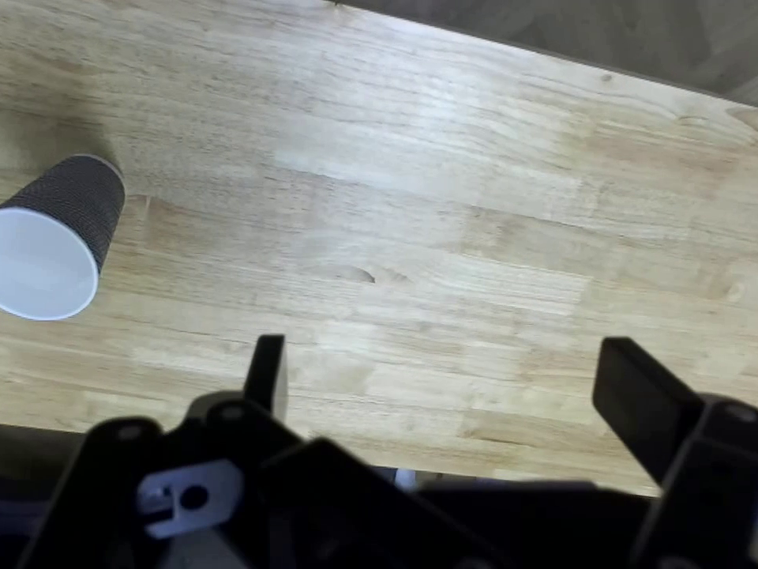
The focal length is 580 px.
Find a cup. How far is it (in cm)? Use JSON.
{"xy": [36, 242], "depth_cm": 38.2}
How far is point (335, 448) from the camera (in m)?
0.096
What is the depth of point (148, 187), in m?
0.513
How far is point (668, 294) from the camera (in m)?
0.612
